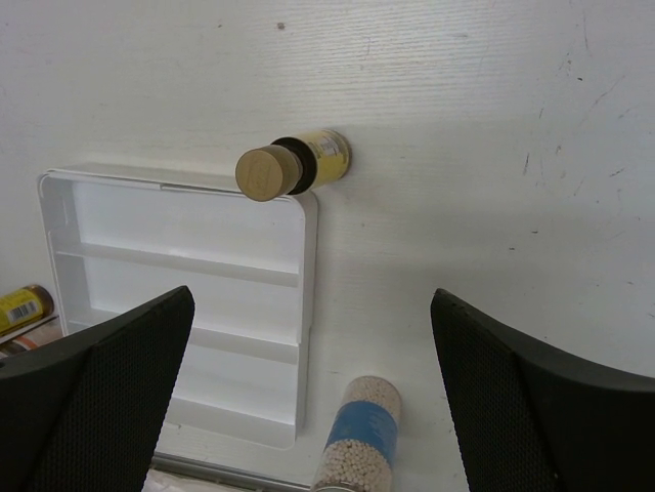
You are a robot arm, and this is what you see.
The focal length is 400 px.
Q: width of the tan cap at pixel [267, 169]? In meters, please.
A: 0.026 m
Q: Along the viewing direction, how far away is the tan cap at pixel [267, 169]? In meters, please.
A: 0.209 m
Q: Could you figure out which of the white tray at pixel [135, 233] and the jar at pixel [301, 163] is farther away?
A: The white tray
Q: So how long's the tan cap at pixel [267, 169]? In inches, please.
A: 1.4 in
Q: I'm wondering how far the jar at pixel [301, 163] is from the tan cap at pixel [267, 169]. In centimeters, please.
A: 3.4 cm
